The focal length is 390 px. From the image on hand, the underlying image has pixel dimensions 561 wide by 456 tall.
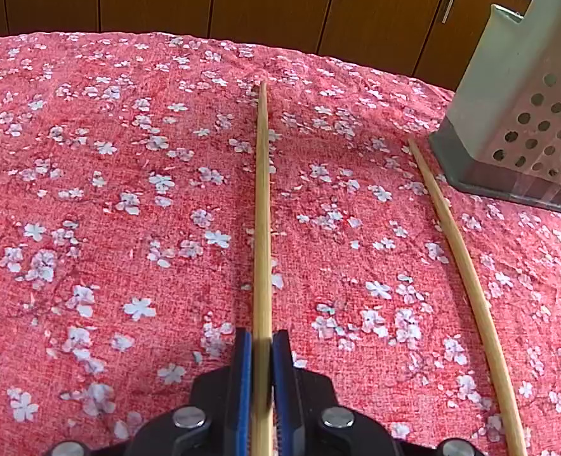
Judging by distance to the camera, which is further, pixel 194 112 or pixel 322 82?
pixel 322 82

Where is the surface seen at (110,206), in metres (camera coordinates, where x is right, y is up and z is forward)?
(-0.074, 0.010, 0.158)

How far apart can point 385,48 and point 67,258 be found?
4.569 feet

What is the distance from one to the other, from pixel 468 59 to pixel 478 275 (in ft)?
4.762

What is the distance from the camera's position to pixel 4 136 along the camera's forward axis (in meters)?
0.175

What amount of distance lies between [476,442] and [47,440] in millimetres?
151

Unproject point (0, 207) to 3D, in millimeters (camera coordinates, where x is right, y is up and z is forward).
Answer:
(-127, 11, 145)

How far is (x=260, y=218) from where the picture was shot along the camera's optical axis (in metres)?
0.168

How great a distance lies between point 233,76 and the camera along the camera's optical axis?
254 millimetres

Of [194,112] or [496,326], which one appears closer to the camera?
[496,326]

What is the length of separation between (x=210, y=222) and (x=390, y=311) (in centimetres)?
8.4

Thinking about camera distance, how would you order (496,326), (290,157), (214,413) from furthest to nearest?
1. (290,157)
2. (496,326)
3. (214,413)

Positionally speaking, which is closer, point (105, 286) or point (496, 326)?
point (105, 286)

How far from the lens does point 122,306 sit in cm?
12.9

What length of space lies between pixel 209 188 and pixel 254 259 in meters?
0.045

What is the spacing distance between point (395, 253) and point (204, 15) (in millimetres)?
1239

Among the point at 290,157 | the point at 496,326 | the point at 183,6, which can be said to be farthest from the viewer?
the point at 183,6

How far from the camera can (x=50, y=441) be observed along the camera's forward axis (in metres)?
0.091

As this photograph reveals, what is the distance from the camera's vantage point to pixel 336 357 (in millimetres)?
134

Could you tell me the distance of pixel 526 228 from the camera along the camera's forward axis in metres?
0.215

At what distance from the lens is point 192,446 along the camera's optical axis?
6.9cm

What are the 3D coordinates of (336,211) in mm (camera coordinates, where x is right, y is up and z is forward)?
(26, 8, 184)

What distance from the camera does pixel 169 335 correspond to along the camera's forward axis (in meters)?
0.126
